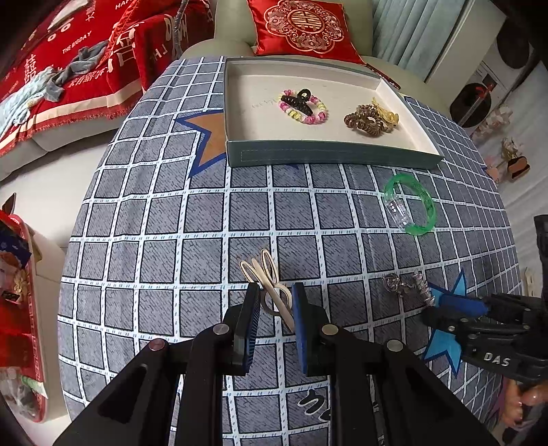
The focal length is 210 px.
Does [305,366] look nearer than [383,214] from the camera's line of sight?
Yes

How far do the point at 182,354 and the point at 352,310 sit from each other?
0.138m

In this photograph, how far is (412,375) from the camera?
0.050m

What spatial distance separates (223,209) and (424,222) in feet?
0.736

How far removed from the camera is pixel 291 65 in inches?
10.38

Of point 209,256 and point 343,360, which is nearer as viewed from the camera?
point 343,360

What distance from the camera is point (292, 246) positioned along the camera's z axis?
17.4 cm

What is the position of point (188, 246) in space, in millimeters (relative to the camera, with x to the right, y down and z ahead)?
(-73, 10, 163)

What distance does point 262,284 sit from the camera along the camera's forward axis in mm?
130

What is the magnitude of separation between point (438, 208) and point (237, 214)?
255mm

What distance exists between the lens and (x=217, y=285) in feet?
0.509

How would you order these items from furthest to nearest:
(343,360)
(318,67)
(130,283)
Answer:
(318,67)
(130,283)
(343,360)

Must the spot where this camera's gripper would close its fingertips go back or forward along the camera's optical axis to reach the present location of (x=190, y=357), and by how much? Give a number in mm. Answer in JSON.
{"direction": "back", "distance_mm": 70}

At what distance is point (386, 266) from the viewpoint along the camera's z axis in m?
0.179

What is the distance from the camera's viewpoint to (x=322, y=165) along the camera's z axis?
21.3cm

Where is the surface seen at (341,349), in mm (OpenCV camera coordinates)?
(24, 42, 67)

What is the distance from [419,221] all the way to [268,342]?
20.7 centimetres

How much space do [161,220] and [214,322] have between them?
3.90 inches

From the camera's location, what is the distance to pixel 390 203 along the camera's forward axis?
0.207 metres

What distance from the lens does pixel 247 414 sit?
0.390ft

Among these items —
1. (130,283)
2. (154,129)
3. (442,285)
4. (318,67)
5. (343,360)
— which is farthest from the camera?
(318,67)

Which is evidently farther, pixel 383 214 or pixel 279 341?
pixel 383 214

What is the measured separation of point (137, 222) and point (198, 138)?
0.113 m

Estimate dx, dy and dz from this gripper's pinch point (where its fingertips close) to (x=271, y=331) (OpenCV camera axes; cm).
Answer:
(-0.4, 3.8, 1.7)

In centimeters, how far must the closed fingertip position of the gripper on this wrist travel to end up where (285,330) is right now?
4.3

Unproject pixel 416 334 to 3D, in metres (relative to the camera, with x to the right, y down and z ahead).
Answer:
(0.137, 0.098, 0.157)

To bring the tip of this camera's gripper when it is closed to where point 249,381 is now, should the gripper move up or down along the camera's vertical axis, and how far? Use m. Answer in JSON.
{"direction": "down", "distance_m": 0.075}
